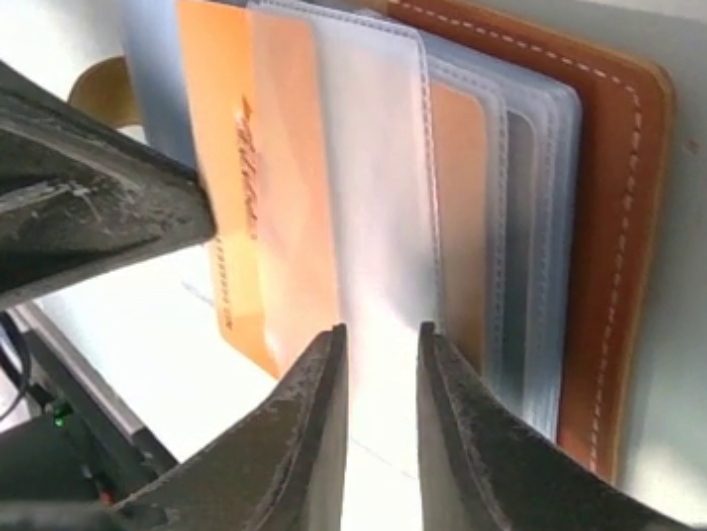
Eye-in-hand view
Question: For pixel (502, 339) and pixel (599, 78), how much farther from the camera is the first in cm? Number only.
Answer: 2.5

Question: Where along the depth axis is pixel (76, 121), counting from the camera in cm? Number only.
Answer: 20.8

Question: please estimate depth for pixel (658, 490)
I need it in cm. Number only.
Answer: 13.6

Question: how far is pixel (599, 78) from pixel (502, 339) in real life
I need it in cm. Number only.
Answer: 4.5

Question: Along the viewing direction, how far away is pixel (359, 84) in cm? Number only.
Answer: 14.2

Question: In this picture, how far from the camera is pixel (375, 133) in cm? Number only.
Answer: 14.4

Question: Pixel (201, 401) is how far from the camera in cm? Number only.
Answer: 31.4

